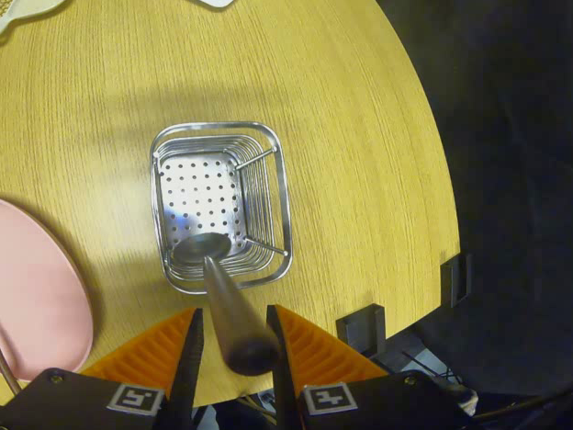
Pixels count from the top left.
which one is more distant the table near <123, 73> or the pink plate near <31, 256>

The table

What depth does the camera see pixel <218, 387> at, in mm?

256 mm

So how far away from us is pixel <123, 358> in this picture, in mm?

86 mm

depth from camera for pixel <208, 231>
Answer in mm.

249 mm

